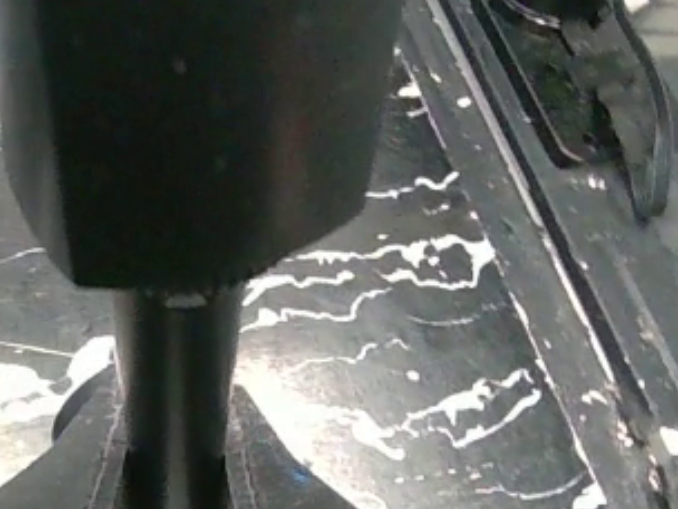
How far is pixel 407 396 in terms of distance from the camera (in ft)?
1.106

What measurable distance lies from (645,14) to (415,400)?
25.1cm

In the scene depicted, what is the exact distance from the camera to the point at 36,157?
0.052 m

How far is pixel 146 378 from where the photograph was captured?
0.271 feet

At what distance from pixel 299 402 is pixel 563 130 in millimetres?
183

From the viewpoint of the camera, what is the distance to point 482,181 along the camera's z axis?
1.323ft

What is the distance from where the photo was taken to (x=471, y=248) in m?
0.378

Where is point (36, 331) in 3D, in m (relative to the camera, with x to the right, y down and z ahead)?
(-0.112, 0.028, 0.312)

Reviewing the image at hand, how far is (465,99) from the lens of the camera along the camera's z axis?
0.424 metres

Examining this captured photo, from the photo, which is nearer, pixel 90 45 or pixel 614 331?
pixel 90 45

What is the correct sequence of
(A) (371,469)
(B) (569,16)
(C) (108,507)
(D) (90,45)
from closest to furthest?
1. (D) (90,45)
2. (C) (108,507)
3. (A) (371,469)
4. (B) (569,16)

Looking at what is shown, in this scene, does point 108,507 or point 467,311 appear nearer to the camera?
point 108,507

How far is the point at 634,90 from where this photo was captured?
436 mm

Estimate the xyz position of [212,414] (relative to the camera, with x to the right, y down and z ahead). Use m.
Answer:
(-0.013, 0.017, 0.092)

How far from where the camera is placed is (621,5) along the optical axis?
0.458 m

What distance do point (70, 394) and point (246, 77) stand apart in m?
0.275

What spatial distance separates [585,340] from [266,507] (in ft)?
1.011

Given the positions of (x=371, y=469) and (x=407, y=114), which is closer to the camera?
(x=371, y=469)

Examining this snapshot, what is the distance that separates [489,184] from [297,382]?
136 millimetres

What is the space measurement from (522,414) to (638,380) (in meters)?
0.057

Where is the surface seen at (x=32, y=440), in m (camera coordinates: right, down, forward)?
(-0.107, 0.065, 0.292)

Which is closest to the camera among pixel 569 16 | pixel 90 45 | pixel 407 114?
pixel 90 45

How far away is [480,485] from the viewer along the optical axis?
327 mm
